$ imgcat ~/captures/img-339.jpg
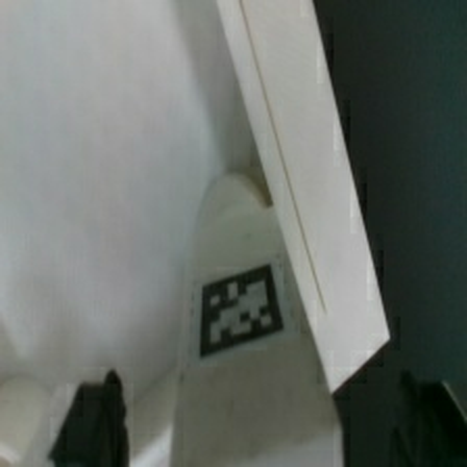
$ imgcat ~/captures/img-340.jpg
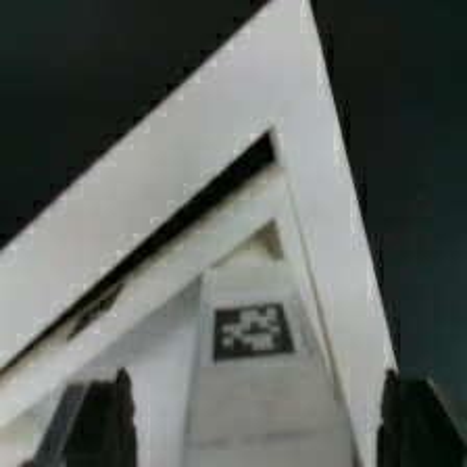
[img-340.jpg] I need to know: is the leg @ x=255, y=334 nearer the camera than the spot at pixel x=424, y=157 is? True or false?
True

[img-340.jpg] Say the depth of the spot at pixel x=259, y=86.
0.110 m or so.

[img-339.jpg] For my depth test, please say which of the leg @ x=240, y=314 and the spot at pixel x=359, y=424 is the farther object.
The spot at pixel x=359, y=424 is more distant.

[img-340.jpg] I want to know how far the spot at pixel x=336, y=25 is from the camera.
The camera is 0.135 m from the spot at pixel x=336, y=25.

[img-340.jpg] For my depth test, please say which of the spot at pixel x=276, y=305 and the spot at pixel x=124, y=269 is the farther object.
The spot at pixel x=124, y=269 is more distant.

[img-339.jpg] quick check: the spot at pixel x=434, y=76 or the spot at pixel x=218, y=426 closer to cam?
That's the spot at pixel x=218, y=426.

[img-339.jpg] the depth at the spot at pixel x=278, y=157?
I'd estimate 0.116 m.

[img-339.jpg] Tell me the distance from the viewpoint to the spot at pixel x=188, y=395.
0.074 m or so.

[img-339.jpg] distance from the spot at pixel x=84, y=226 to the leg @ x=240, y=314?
It's about 0.090 m.

